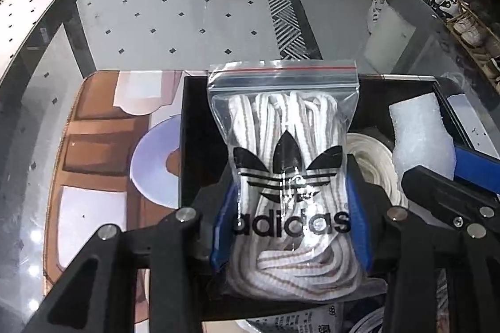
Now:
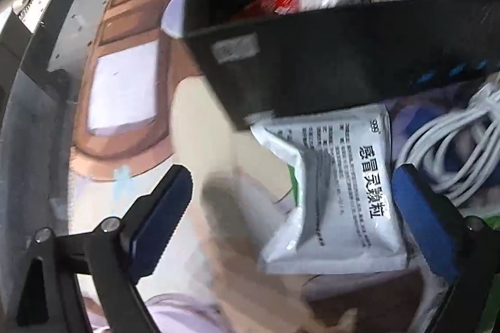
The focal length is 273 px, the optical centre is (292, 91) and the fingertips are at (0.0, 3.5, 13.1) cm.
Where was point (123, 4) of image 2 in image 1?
[89, 121]
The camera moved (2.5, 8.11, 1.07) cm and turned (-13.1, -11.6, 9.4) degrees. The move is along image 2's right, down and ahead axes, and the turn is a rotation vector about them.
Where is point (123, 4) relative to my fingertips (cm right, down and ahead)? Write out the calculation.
Same point in image 1: (89, 121)
Lens distortion: too large to triangulate
Depth ≈ 19.9 cm
Right of the camera ≈ -14.9 cm
Down from the camera ≈ -7.7 cm
From the fingertips = (right, down, depth) − fingertips = (-14.9, -7.7, 19.9) − (0.0, 3.5, 13.1) = (-14.9, -11.2, 6.8) cm
Between the fingers? no
